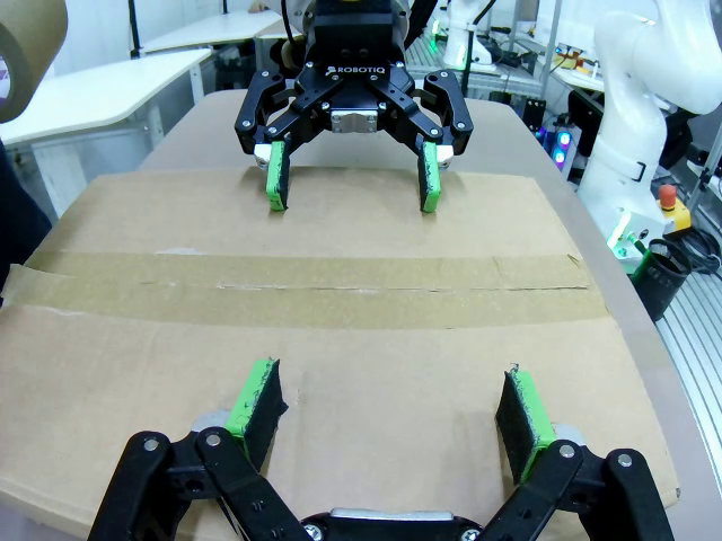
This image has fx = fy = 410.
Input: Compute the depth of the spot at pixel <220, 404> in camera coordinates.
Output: Around 145 millimetres.
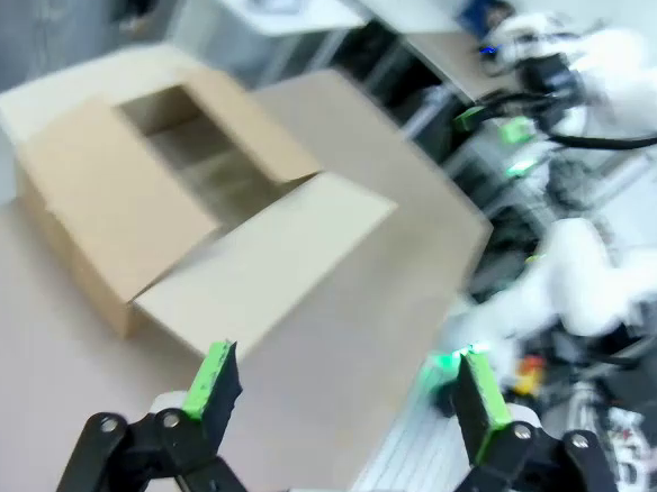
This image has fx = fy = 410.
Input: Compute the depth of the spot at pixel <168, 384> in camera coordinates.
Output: Around 437 millimetres.
